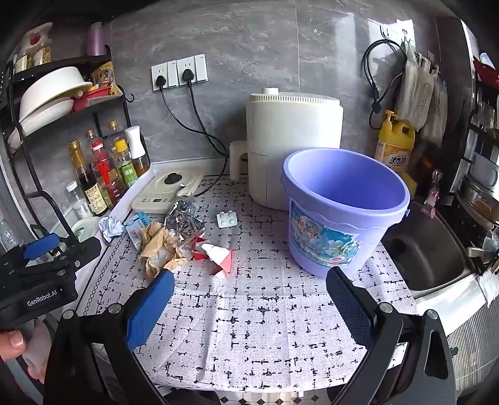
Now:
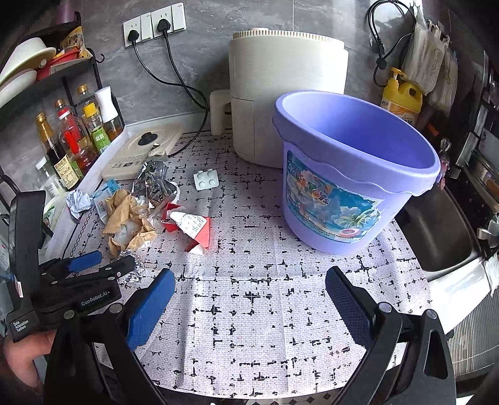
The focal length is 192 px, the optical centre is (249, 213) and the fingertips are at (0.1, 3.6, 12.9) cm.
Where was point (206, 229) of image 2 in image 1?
[228, 258]
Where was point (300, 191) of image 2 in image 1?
[300, 230]
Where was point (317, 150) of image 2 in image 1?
[310, 203]
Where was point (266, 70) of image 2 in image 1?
[276, 131]
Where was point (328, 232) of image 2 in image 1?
[322, 260]
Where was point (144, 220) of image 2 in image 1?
[177, 249]
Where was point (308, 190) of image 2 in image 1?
[306, 230]
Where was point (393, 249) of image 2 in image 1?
[381, 273]
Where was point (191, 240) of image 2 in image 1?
[216, 266]
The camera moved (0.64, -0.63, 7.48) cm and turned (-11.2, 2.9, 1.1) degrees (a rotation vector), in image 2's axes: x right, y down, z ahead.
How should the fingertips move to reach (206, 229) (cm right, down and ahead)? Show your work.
Match in image 1: (228, 258)
Lens distortion: too large to triangulate
Depth by eye ≈ 23.9 cm
Right of the camera = (x − centre x) × depth ÷ focal length = (206 − 249) × 23.9 ÷ 192 = -5.4 cm
Down from the camera = (y − centre y) × depth ÷ focal length = (229 − 213) × 23.9 ÷ 192 = 2.0 cm
Offset = (right, down, depth) − fingertips = (-5.4, 2.0, 23.9) − (0.1, 3.6, 12.9) = (-5.5, -1.6, 11.0) cm
Would the fingertips close on that exact spot? no
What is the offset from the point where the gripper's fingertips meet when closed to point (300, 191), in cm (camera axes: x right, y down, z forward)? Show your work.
Match in image 1: (300, 230)
Lens distortion: small
Without the rotation = (300, 230) rotated by (11.2, -2.9, -1.1) degrees = (290, 191)
Disparity in x = 290 − 300 = -10 px
Pixels from centre = 290 − 249 = 41 px
Depth = (focal length × move right − pixels from centre × move ahead) ÷ disparity = (192 × 0.64 − 41 × 7.48) ÷ (-10) = (122.88 − 306.68) ÷ (-10) = -183.8 ÷ (-10) = 18.4 cm
Right of the camera = (x − centre x) × depth ÷ focal length = (300 − 249) × 18.4 ÷ 192 = 4.9 cm
Down from the camera = (y − centre y) × depth ÷ focal length = (191 − 213) × 18.4 ÷ 192 = -2.1 cm
Offset = (right, down, depth) − fingertips = (4.9, -2.1, 18.4) − (0.1, 3.6, 12.9) = (4.8, -5.7, 5.5) cm
Would the fingertips close on that exact spot? no
